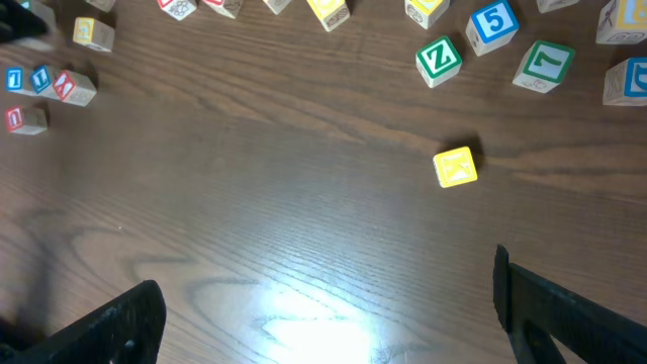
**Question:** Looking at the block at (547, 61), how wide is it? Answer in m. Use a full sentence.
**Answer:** The width of the block at (547, 61) is 0.033 meters.

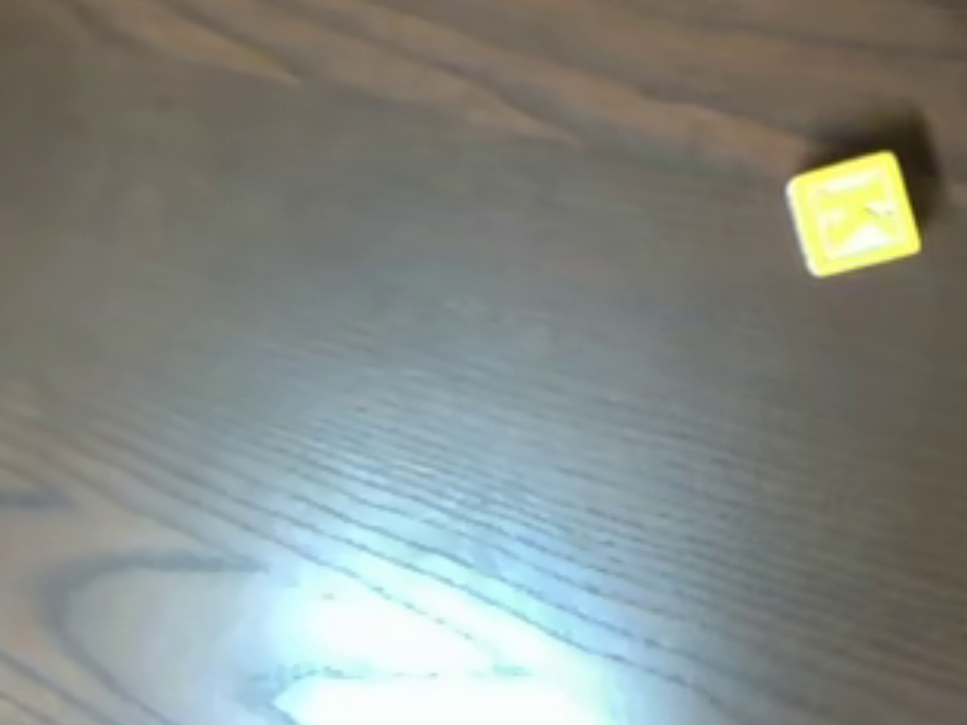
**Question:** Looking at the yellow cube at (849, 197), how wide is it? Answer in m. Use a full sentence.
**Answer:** The width of the yellow cube at (849, 197) is 0.032 meters.

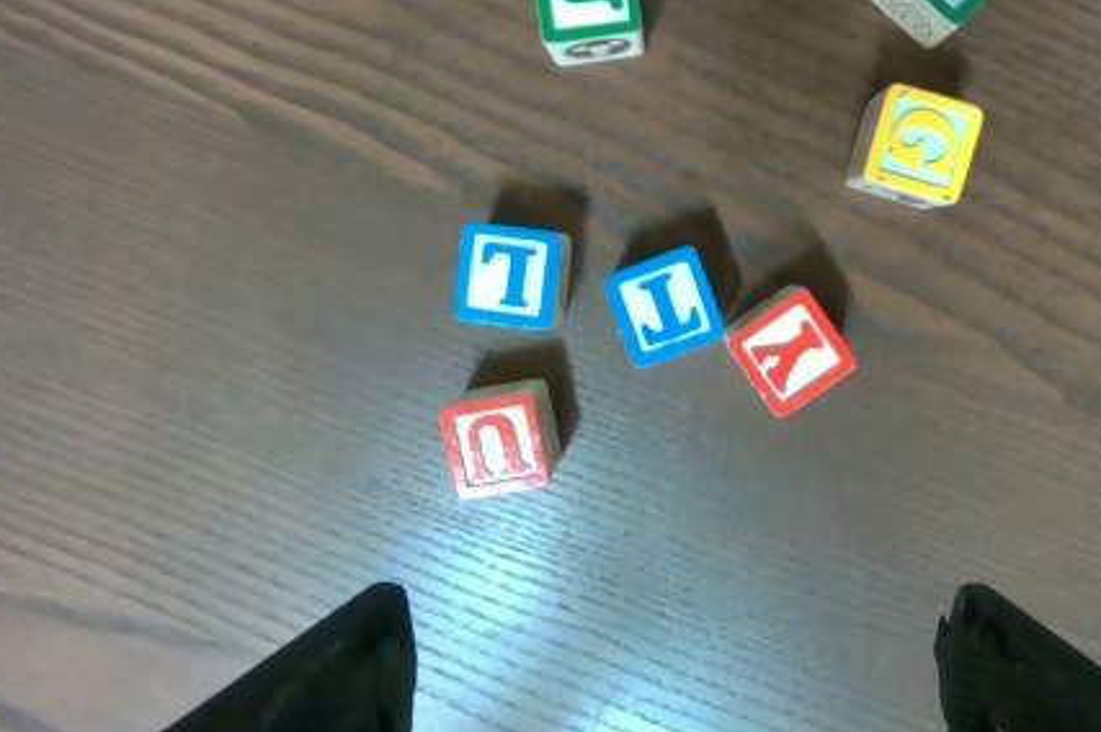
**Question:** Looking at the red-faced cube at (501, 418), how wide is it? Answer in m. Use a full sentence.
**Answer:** The width of the red-faced cube at (501, 418) is 0.034 meters.

